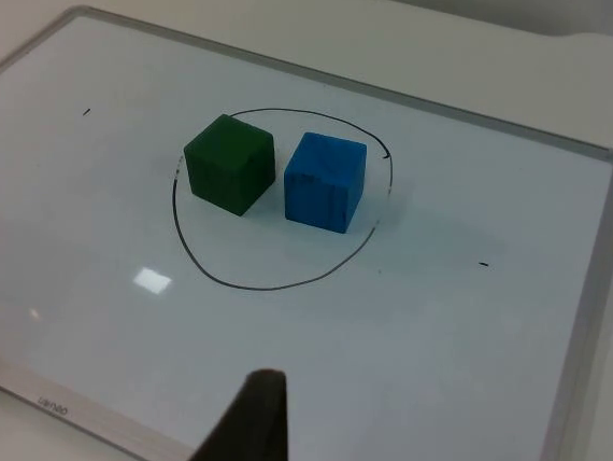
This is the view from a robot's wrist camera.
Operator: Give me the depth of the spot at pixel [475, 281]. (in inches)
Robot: That's 18.6in.
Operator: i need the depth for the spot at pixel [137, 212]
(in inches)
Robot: About 20.5in.
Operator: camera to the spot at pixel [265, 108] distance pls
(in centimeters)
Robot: The camera is 60.8cm from the spot at pixel [265, 108].
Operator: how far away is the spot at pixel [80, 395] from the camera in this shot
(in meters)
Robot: Around 0.414m.
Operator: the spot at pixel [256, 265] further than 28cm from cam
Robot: yes
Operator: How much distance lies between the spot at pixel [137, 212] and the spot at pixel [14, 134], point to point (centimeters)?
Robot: About 15.6cm apart.
